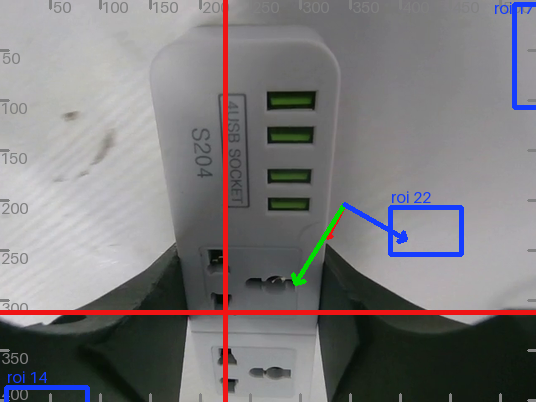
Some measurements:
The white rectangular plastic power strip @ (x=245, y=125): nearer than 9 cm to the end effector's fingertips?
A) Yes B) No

A)

